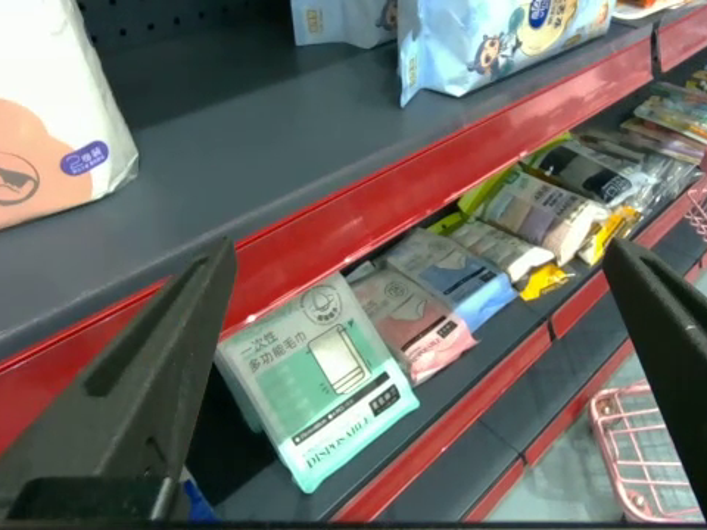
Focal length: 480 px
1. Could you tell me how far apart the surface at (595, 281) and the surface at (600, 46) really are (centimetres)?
Roughly 48.2 centimeters
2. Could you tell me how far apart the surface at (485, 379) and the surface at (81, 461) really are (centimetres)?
Roughly 64.4 centimeters
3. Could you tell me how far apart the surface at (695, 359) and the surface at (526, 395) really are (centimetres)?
Roughly 105.5 centimeters
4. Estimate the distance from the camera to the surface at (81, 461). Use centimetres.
Roughly 6.9 centimeters
